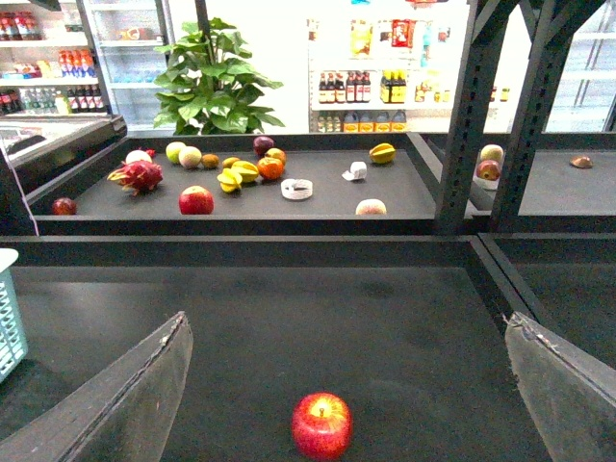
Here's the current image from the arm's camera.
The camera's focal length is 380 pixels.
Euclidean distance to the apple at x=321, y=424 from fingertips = 41.4 cm
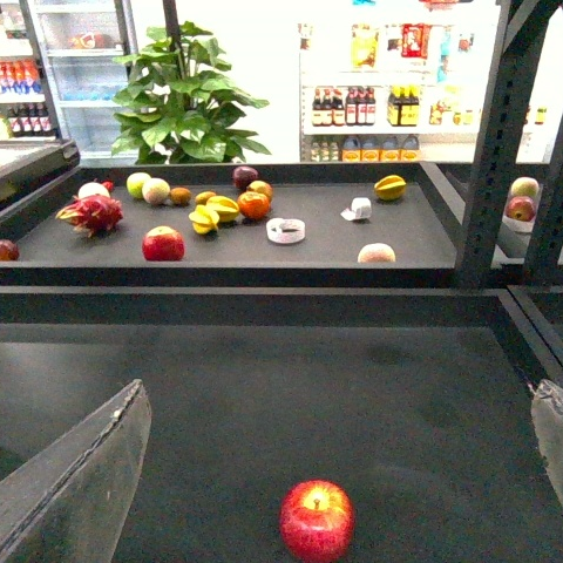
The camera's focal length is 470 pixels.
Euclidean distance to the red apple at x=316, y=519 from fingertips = 41.3 cm
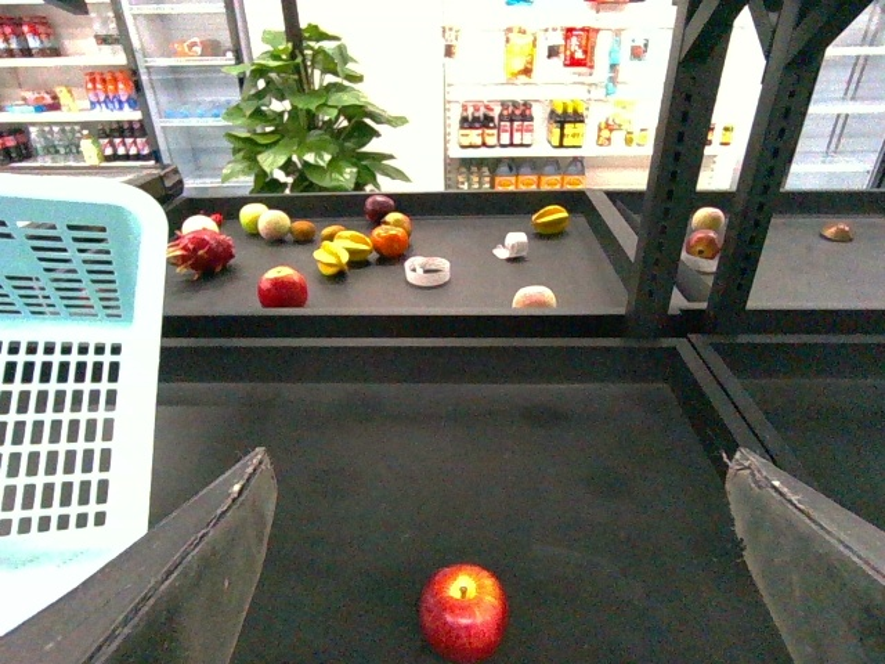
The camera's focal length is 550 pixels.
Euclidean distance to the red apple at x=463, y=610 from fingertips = 41.2 cm
